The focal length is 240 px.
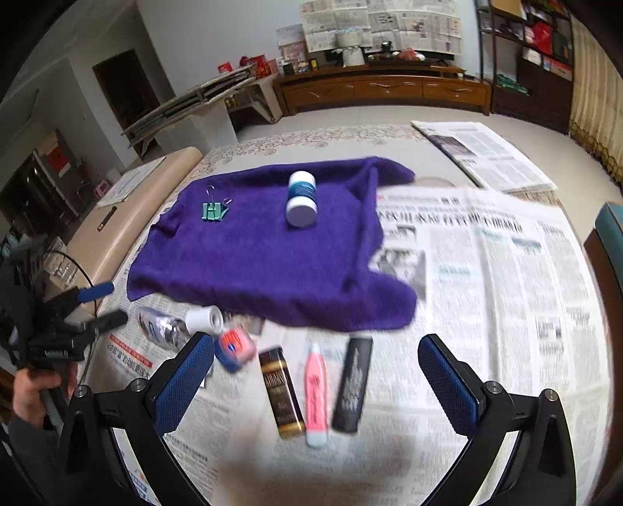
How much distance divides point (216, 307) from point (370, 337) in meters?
0.155

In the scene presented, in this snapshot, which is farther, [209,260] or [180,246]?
[180,246]

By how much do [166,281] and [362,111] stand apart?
6.207ft

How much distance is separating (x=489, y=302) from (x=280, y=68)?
2283 mm

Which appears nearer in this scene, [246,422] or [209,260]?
[246,422]

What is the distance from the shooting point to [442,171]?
31.3 cm

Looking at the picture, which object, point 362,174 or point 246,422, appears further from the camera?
point 362,174

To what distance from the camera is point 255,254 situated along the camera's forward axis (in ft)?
0.919

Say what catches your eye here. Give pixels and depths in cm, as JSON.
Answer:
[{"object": "wooden cabinet", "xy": [386, 91], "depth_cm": 149.2}, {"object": "purple towel", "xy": [265, 256], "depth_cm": 27.5}, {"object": "brown-gold tube", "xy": [282, 394], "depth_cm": 17.4}]

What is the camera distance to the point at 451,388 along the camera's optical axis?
0.233ft

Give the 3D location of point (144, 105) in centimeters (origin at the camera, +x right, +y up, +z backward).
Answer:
(-284.8, 266.5, -251.5)

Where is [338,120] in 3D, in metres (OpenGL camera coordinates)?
(0.168, 1.093, -1.554)

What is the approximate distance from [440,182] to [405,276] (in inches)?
6.91

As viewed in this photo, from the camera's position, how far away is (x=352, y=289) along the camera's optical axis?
0.610 feet

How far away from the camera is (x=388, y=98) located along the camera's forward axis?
1.544 meters

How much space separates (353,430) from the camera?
5.86 inches

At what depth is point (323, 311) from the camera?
0.633ft

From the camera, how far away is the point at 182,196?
0.374 metres
